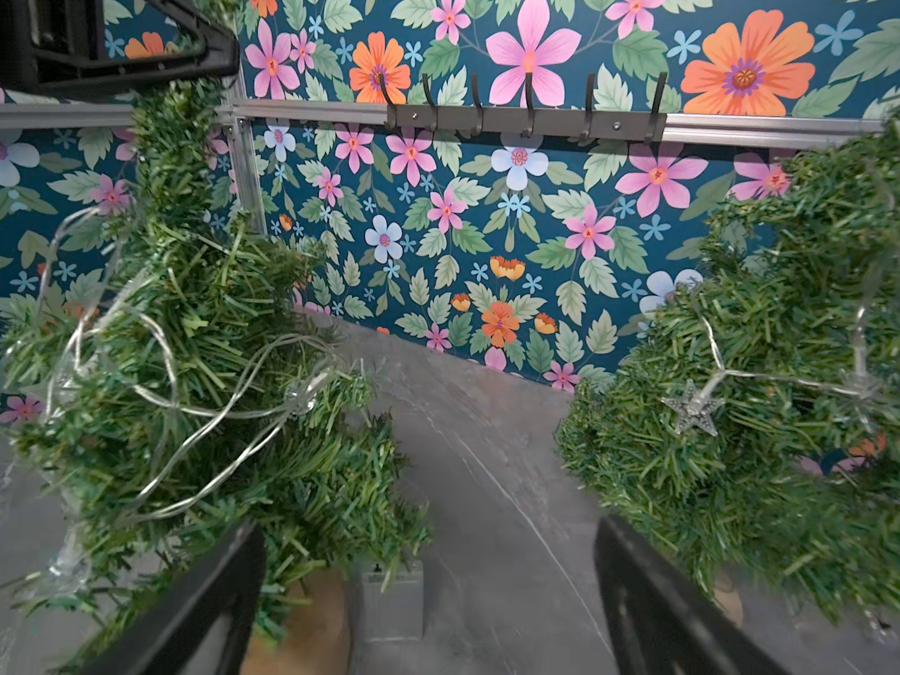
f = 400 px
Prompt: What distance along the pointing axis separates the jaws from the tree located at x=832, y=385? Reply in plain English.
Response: That'd be 9.7 centimeters.

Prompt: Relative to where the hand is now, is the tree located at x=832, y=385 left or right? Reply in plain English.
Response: Confirmed: right.

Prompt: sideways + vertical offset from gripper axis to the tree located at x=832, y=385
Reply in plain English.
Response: Move 20.0 centimeters right and 2.9 centimeters down.

